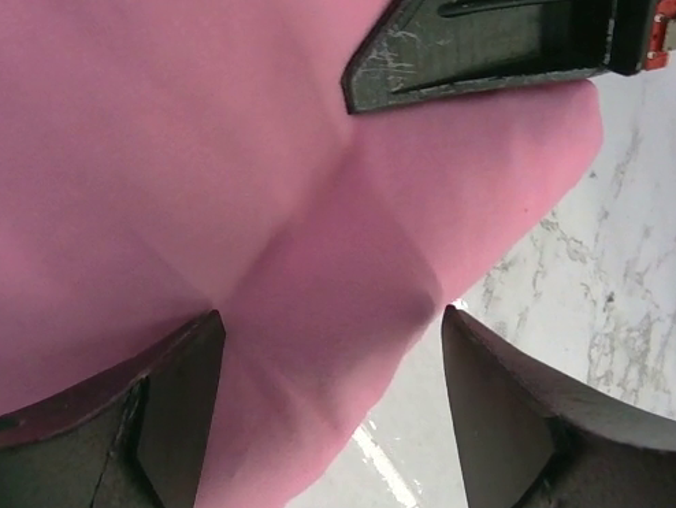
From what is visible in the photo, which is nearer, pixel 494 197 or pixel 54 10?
pixel 54 10

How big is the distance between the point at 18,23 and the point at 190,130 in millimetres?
43

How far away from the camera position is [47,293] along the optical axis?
0.129m

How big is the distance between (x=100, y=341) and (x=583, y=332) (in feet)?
0.853

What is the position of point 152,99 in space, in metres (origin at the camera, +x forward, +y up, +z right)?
(0.133, 0.039, -0.046)

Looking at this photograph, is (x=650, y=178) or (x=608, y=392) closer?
(x=650, y=178)

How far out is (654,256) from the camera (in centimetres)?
33.2

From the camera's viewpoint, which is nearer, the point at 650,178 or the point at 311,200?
the point at 311,200

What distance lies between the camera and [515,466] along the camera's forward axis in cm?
9.1

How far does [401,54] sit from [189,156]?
0.226 ft

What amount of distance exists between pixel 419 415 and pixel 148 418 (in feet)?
0.551

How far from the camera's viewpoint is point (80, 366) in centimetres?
13.9

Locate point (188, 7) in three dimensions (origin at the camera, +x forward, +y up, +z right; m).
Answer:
(0.132, 0.061, -0.037)

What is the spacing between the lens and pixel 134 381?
9.4 centimetres

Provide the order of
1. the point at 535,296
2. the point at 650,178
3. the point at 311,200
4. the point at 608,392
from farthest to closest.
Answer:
1. the point at 608,392
2. the point at 650,178
3. the point at 535,296
4. the point at 311,200

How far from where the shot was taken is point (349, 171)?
0.169m

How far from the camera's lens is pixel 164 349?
113 mm

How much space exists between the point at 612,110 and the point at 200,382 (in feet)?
0.818

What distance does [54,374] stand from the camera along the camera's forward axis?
0.445ft

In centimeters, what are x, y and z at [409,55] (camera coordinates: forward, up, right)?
(15.9, 5.9, 2.1)

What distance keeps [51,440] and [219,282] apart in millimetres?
92

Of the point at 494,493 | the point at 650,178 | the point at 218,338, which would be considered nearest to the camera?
the point at 494,493

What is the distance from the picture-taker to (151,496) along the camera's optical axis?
0.305ft
